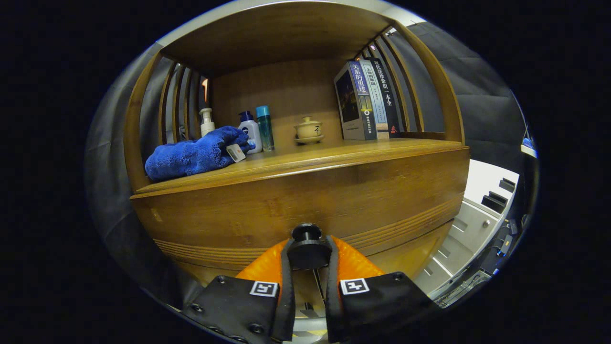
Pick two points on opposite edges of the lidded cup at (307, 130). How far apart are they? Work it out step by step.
Actual size ≈ 6.8 cm
Endpoints: (296, 131), (321, 129)
Apparent size = √((321 - 296)² + (131 - 129)²) = 25 px
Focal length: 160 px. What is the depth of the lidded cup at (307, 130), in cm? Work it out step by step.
Distance = focal length · actual size / apparent size = 160 · 6.8 / 25 = 43.5 cm
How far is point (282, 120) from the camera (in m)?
0.471
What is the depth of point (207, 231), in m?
0.142
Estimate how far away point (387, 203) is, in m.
0.154
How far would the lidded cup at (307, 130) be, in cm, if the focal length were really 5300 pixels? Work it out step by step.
Distance = focal length · actual size / apparent size = 5300 · 6.8 / 25 = 1441.6 cm
